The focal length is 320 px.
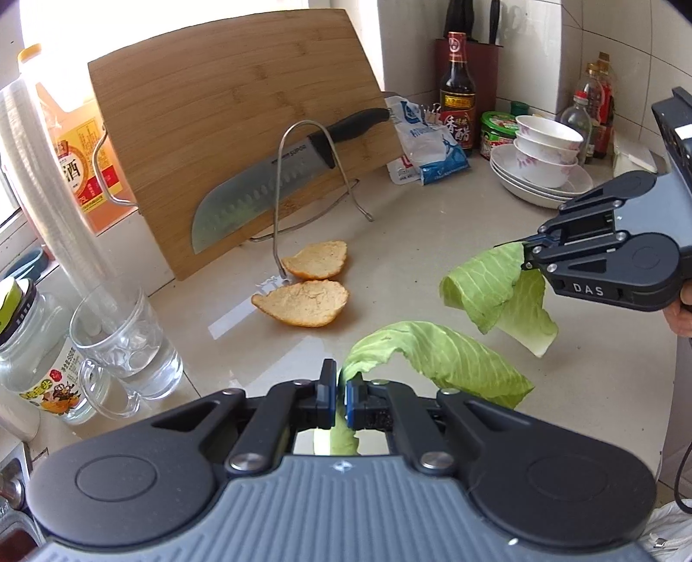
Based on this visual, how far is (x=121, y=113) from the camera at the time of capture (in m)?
0.21

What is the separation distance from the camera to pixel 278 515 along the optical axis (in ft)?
0.15

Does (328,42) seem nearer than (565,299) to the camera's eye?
No

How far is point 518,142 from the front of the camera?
398mm

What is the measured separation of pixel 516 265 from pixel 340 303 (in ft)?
0.52

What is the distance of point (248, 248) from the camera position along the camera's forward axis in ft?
1.32

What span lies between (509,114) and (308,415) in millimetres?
668

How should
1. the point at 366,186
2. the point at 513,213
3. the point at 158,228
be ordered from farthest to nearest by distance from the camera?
the point at 366,186, the point at 513,213, the point at 158,228

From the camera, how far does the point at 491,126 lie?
0.48 meters

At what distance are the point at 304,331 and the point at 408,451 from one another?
0.24m

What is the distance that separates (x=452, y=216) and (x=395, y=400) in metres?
0.37

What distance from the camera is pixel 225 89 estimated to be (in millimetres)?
272

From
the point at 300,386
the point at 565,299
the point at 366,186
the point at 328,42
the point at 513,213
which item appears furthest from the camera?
the point at 366,186

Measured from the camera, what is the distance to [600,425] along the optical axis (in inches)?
7.58

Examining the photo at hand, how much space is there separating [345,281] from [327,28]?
0.34m

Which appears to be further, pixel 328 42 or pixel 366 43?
pixel 366 43

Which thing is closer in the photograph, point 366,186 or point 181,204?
point 181,204

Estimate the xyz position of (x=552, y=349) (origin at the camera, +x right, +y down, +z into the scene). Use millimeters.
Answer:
(197, 55, 253)

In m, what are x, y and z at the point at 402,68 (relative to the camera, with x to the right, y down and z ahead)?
(0.109, -0.410, 0.484)

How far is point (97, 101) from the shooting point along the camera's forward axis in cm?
19.4

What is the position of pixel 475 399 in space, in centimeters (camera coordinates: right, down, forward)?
(3.9, 3.2, 8.6)

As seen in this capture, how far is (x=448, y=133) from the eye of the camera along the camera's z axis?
49.0 cm

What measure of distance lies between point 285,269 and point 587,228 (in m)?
0.30
